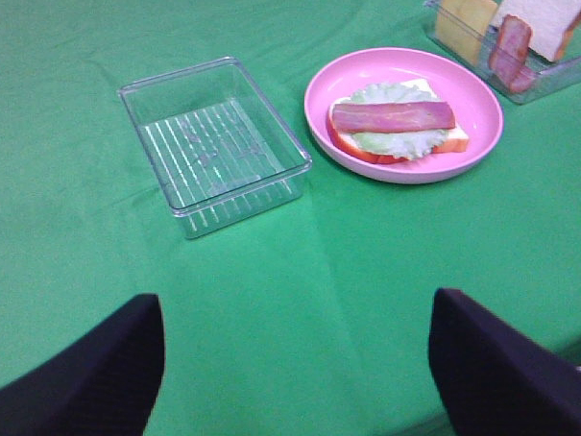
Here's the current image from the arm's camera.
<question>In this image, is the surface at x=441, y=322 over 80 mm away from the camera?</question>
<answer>Yes.</answer>
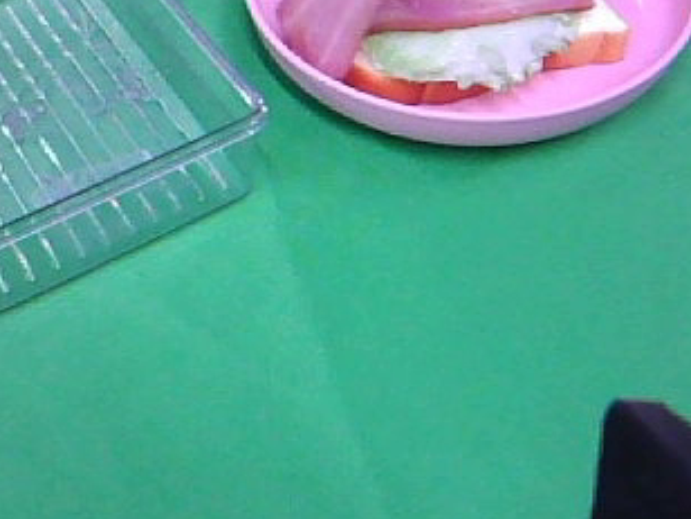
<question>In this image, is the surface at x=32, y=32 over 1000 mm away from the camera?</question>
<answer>No.</answer>
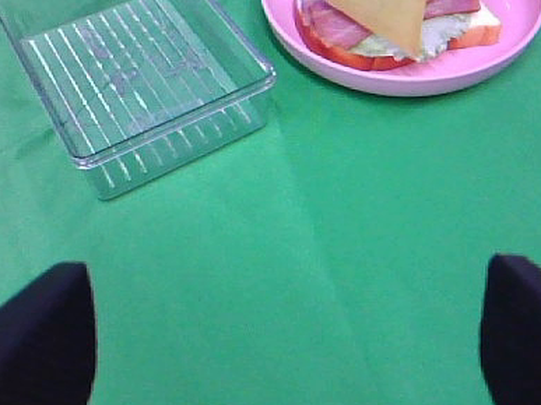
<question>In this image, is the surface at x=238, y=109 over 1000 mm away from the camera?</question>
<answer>No.</answer>
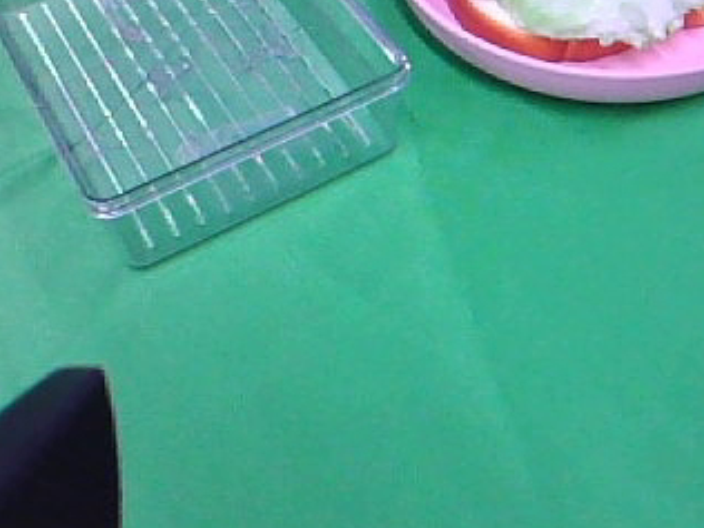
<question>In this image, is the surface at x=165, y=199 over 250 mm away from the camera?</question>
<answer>Yes.</answer>
